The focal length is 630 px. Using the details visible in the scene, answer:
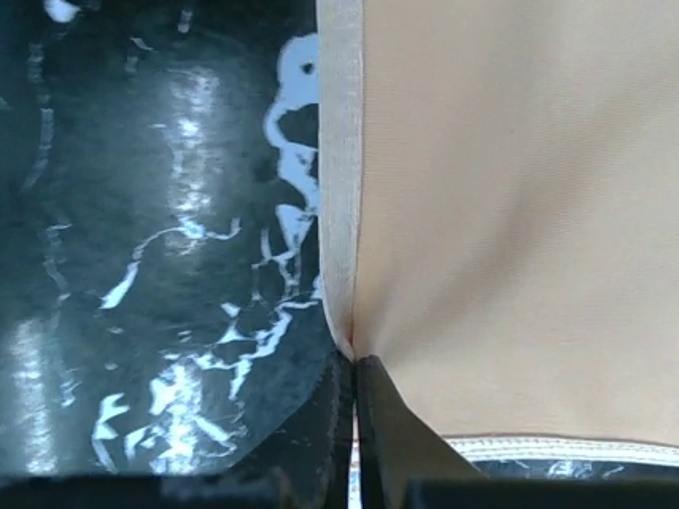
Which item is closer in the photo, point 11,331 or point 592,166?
point 592,166

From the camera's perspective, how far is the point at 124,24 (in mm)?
144

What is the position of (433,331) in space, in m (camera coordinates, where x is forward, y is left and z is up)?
(0.162, -0.025, -0.020)

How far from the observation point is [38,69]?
0.151m

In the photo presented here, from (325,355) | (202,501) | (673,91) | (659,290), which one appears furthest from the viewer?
(325,355)

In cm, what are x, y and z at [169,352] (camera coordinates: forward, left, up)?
(18.6, 5.0, -2.9)

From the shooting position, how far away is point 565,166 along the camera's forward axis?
14.1cm

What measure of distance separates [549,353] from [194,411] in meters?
0.109

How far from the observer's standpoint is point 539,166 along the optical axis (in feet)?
0.464

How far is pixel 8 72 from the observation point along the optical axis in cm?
15.2

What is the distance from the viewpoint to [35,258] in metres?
0.176

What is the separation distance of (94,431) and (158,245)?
7.7 centimetres

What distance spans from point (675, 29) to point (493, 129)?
0.041m

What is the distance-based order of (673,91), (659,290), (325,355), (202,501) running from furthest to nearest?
(325,355)
(659,290)
(673,91)
(202,501)

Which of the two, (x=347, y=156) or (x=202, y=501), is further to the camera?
(x=347, y=156)

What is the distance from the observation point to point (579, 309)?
0.515ft

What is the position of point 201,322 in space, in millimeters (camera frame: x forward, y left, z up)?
(179, 39, -20)

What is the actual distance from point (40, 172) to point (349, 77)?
0.085m

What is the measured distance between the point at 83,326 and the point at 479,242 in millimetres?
117

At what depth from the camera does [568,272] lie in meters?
0.152

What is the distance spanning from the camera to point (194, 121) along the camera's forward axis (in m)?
0.152

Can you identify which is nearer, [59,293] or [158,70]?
[158,70]

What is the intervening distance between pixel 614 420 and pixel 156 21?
15.8 centimetres
